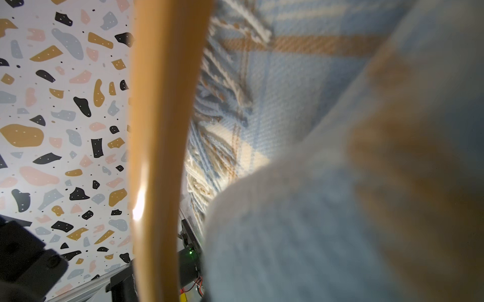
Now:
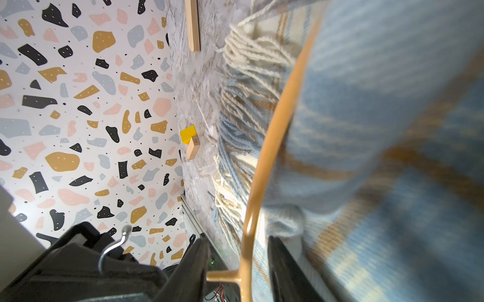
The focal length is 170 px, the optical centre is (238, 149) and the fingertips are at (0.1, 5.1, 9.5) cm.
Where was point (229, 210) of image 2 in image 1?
[201, 196]
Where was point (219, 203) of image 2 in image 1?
[191, 188]
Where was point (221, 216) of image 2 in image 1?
[193, 203]
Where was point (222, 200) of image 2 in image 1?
[194, 185]
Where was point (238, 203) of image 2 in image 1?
[209, 188]
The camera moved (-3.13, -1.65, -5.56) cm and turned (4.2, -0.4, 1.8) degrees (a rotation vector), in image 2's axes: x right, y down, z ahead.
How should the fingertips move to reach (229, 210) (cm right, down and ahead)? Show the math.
In image 1: (201, 196)
Lens distortion: small
Without the rotation = (201, 196) rotated by (-4.2, 0.4, -1.8) degrees = (203, 211)
Shift in x = 203 − 229 = -26 px
Pixels from centre = 203 − 238 = -35 px
Depth = (focal length × move right − pixels from centre × move ahead) ÷ shift = (170 × (-3.13) − (-35) × (-5.56)) ÷ (-26) = (-532.1 − 194.6) ÷ (-26) = -726.7 ÷ (-26) = 28.0 cm
Right of the camera ≈ -1.5 cm
Down from the camera ≈ 9.3 cm
From the fingertips = (right, down, depth) − fingertips = (-1.5, 9.3, 28.0) − (0.1, 5.1, 9.5) = (-1.6, 4.2, 18.5) cm
Would the fingertips close on that exact spot? no
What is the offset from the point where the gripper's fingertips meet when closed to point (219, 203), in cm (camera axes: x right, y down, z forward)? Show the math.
In image 1: (191, 188)
Lens distortion: small
Without the rotation = (191, 188) rotated by (-4.2, 0.4, -1.8) degrees = (193, 203)
Shift in x = 193 − 219 = -26 px
Pixels from centre = 193 − 238 = -45 px
Depth = (focal length × move right − pixels from centre × move ahead) ÷ shift = (170 × (-3.13) − (-45) × (-5.56)) ÷ (-26) = (-532.1 − 250.2) ÷ (-26) = -782.3 ÷ (-26) = 30.1 cm
Right of the camera ≈ -3.3 cm
Down from the camera ≈ 9.0 cm
From the fingertips = (right, down, depth) − fingertips = (-3.3, 9.0, 30.1) − (0.1, 5.1, 9.5) = (-3.4, 3.9, 20.6) cm
Would the fingertips close on that exact spot? no
